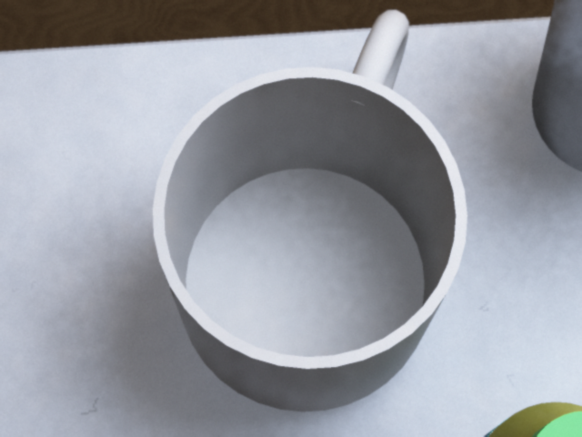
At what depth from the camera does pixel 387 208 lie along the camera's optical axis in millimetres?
411

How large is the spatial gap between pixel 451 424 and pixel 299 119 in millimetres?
110

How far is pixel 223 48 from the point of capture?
1.417 ft

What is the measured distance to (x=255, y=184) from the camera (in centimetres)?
41.3

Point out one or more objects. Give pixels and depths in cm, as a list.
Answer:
- mug [311, 228]: 40.9 cm

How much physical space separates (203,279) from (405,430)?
0.267 ft

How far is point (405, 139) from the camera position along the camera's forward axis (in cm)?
35.4

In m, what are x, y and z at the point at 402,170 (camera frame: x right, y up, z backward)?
(0.034, 0.015, -0.376)

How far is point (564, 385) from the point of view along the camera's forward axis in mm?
398

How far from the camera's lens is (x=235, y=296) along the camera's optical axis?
0.40m

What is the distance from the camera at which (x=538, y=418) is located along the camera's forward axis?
1.032 ft

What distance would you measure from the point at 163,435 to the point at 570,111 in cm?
16.3

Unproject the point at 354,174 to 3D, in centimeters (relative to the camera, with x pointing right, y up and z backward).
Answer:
(2.1, 1.5, -40.9)

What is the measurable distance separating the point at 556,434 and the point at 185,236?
14.3 cm

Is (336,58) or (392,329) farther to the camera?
(336,58)

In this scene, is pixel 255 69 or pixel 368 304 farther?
pixel 255 69

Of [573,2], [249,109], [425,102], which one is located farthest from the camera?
[425,102]

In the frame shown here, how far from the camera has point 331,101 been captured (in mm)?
356
